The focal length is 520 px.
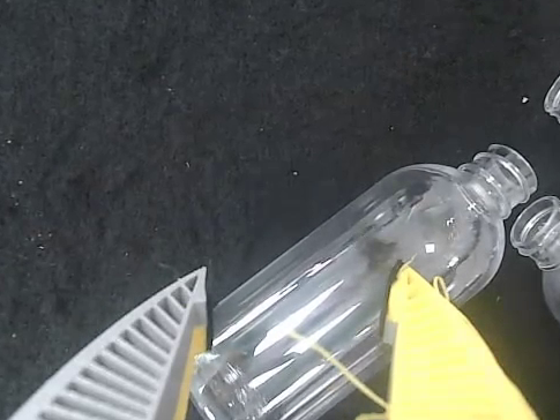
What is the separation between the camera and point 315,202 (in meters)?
0.17

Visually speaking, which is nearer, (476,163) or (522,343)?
(476,163)

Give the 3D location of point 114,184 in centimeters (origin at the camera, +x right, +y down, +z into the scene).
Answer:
(-5.3, -0.8, 16.8)

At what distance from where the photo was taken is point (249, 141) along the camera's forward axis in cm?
17.1

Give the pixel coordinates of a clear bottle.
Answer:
(420,212)

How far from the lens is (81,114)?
0.549ft

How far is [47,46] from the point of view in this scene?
167mm

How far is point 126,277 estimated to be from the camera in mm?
168

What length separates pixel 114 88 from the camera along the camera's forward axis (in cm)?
16.8

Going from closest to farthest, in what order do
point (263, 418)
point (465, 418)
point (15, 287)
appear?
point (465, 418), point (263, 418), point (15, 287)

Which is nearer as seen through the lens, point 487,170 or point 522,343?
point 487,170

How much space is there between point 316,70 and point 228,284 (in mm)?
76

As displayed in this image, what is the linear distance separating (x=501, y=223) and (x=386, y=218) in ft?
0.11

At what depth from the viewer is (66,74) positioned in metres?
0.17

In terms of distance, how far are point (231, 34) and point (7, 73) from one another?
0.238 feet

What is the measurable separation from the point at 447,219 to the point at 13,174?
0.436 ft

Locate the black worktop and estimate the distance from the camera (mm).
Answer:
(87, 114), 168 mm

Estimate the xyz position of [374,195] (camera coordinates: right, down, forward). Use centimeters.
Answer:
(2.8, -0.4, 15.5)

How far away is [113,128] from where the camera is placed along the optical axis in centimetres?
16.8
